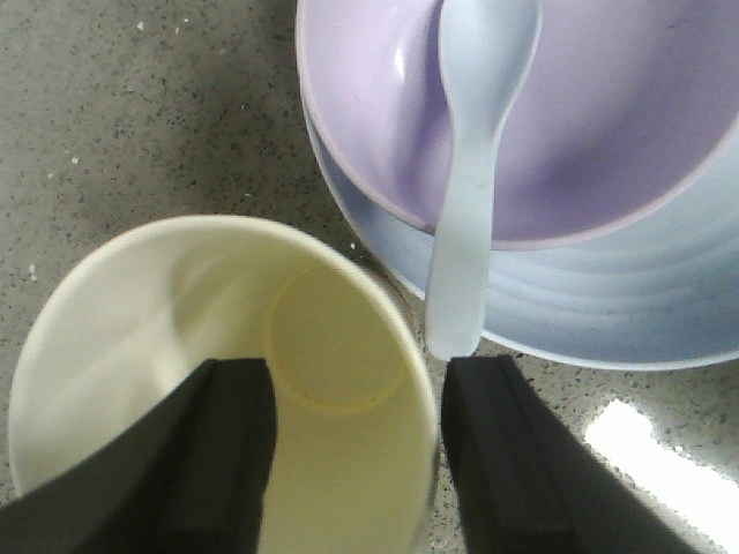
Can you tell if the brown paper cup at (151, 334) is more than 3 in away from the camera?
Yep.
Work out how far pixel (330, 34) is from the camera's viewpoint.
8.1 in.
What depth would a depth sensor at the camera report for the pale spoon at (475, 150)?
7.0 in.
Which is further into the scene, pixel (248, 89) or the lilac bowl at (602, 115)?
Pixel (248, 89).
Tell me how far it is between pixel (330, 34) and the light blue plate at (602, 300).
5.5 in.
Find the distance between pixel (277, 42) and the camera.
9.9 in.
What depth does the camera see the light blue plate at (602, 300) at?
8.5 in.
Not the pixel distance, the real one: how far is pixel (248, 89) from the lilac bowl at (602, 115)?
5.8 in.
